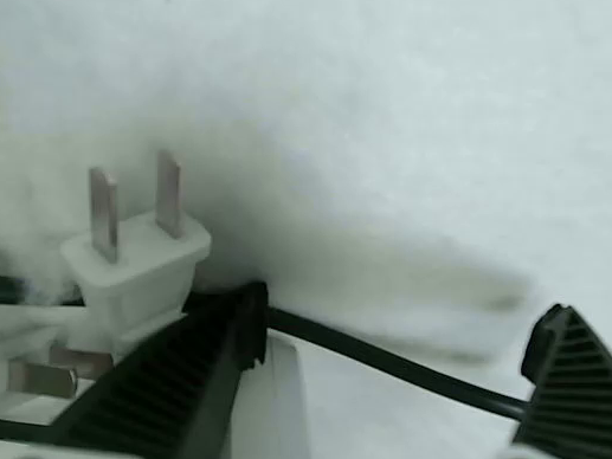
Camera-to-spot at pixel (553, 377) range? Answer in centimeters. 9.7
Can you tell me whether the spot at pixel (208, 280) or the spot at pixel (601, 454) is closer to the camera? spot at pixel (601, 454)
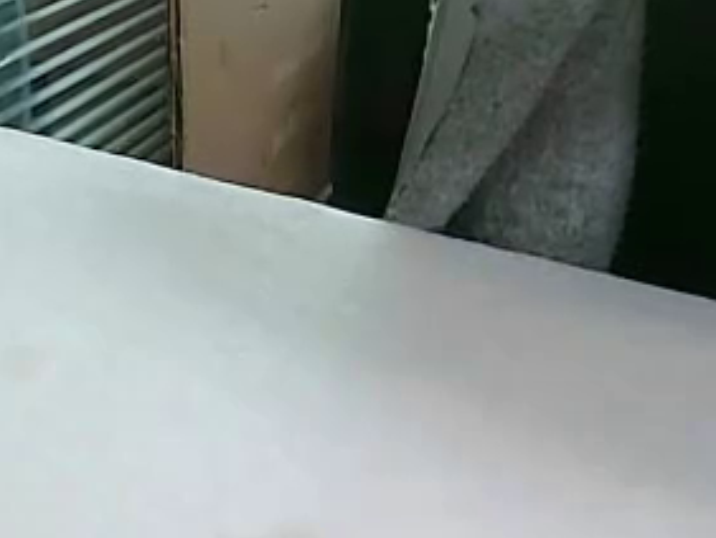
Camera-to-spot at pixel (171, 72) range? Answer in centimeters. 114.7
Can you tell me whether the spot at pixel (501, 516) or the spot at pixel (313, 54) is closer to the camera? spot at pixel (501, 516)
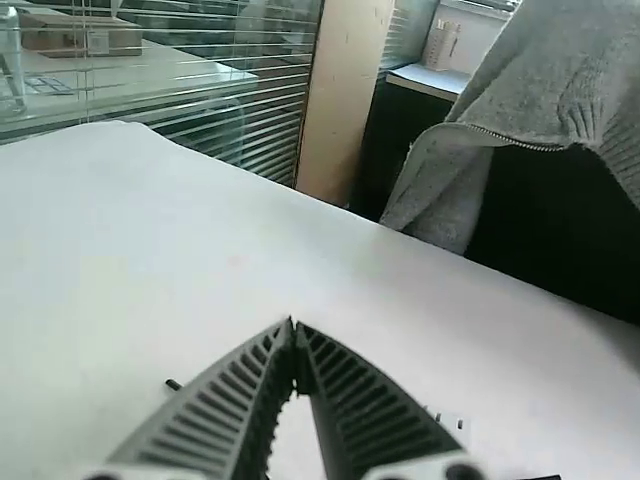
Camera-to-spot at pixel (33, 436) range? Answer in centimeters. 22.2
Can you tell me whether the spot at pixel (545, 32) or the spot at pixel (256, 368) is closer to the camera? spot at pixel (256, 368)
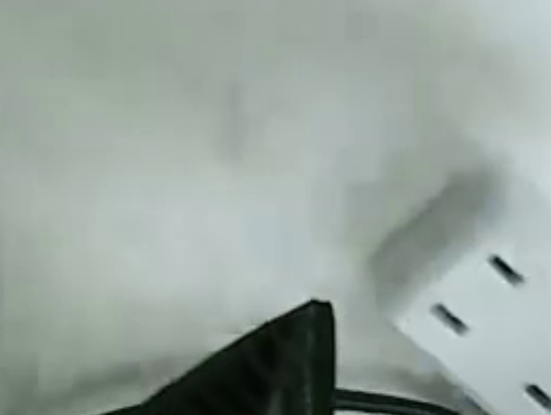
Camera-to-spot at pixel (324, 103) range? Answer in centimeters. 16.6
